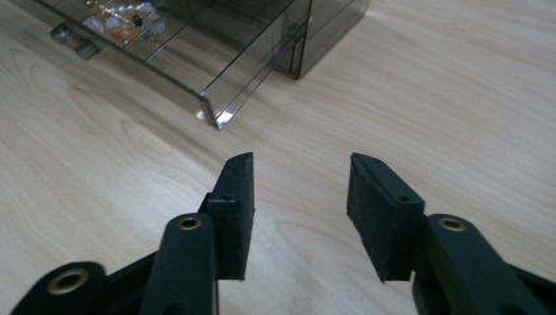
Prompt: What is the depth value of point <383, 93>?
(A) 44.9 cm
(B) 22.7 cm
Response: (B)

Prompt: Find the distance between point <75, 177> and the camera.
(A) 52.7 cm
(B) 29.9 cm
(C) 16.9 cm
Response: (C)

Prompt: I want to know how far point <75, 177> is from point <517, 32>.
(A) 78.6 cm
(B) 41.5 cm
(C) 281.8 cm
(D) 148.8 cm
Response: (B)

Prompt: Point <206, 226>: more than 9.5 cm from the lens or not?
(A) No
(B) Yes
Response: (A)

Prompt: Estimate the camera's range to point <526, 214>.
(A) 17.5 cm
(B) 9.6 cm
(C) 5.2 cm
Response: (A)

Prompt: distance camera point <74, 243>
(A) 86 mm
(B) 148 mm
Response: (B)

